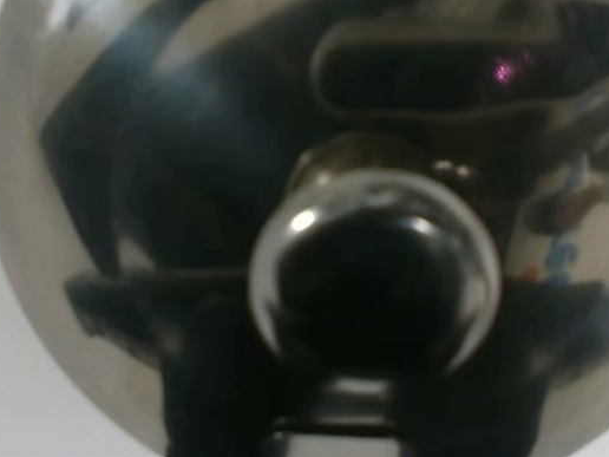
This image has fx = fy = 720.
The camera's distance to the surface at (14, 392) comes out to 14.2 in.
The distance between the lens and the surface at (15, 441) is 14.0 in.
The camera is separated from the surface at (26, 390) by 14.3 in.
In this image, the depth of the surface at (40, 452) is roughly 14.0 in.
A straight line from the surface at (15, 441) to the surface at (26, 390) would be 1.0 in long.
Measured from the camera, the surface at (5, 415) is 14.1 in away.
